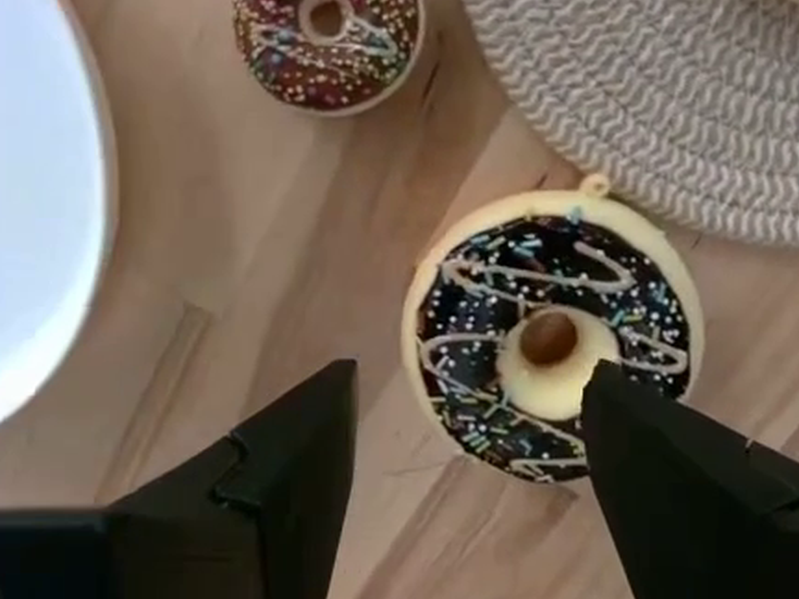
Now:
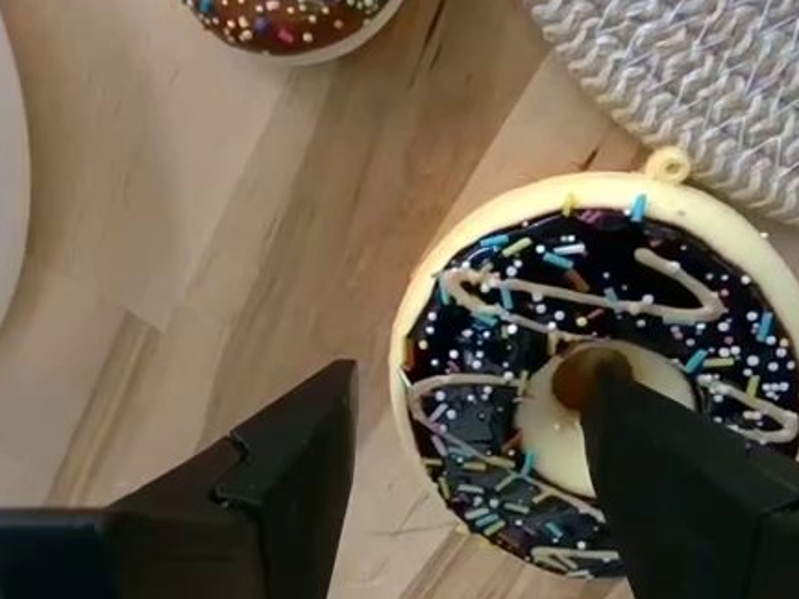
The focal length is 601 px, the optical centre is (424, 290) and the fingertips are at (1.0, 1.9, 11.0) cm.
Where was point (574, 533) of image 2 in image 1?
[539, 446]
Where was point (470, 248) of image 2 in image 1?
[463, 245]
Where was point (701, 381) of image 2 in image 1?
[622, 332]
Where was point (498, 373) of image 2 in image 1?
[484, 332]
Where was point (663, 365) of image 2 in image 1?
[596, 322]
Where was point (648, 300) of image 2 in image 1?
[584, 277]
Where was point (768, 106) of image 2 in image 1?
[661, 144]
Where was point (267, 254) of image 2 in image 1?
[303, 253]
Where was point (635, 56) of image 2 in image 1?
[571, 110]
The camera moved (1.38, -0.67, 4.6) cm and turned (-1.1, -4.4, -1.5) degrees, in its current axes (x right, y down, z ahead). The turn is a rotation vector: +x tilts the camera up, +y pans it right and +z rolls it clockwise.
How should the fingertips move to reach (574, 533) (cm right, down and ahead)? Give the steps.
Match in image 1: (539, 446)
Lens distortion: small
Corrected for the turn = (539, 446) rotated by (1.1, 4.4, 1.5) degrees = (583, 440)
Disparity in y = 440 - 533 = -93 px
Pixels from centre = 440 - 290 = 150 px
Depth = (focal length × move down - pixels from centre × move ahead) / disparity = (601 × (-0.67) - 150 × 4.6) / (-93) = (-402.67 - 690) / (-93) = -1092.67 / (-93) = 11.7 cm
Right of the camera = (x - centre x) × depth / focal length = (574 - 424) × 11.7 / 601 = 2.9 cm
Down from the camera = (y - centre y) × depth / focal length = (533 - 290) × 11.7 / 601 = 4.7 cm
Offset = (right, down, depth) - fingertips = (2.9, 4.7, 11.7) - (1.0, 1.9, 11.0) = (1.9, 2.8, 0.7) cm
Between the fingers? no
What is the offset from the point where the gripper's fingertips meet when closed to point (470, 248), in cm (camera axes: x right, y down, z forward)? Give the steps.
Match in image 1: (463, 245)
Lens distortion: small
Corrected for the turn = (463, 245) rotated by (1.1, 4.4, 1.5) degrees = (511, 235)
Disparity in x = 511 - 470 = 41 px
Pixels from centre = 511 - 424 = 87 px
Depth = (focal length × move right - pixels from centre × move ahead) / disparity = (601 × 1.38 - 87 × 4.6) / 41 = (829.38 - 400.2) / 41 = 429.18 / 41 = 10.5 cm
Right of the camera = (x - centre x) × depth / focal length = (470 - 424) × 10.5 / 601 = 0.8 cm
Down from the camera = (y - centre y) × depth / focal length = (248 - 290) × 10.5 / 601 = -0.7 cm
Offset = (right, down, depth) - fingertips = (0.8, -0.7, 10.5) - (1.0, 1.9, 11.0) = (-0.2, -2.6, -0.5) cm
Between the fingers? no
